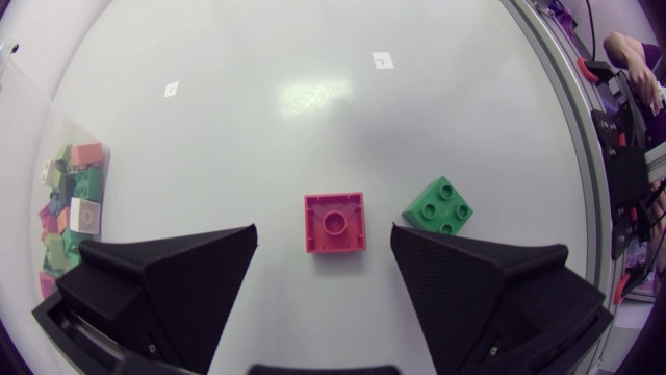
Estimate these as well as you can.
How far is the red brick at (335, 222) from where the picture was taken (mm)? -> Somewhere near 128 mm.
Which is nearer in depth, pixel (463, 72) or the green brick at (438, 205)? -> That's the green brick at (438, 205).
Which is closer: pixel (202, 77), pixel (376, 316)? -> Going with pixel (376, 316).
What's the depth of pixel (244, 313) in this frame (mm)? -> Pixel (244, 313) sits about 131 mm away.
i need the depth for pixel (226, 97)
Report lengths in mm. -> About 175 mm.
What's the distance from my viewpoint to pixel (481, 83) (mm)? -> Looks like 167 mm.
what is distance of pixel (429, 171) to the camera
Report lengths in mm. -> The depth is 150 mm.
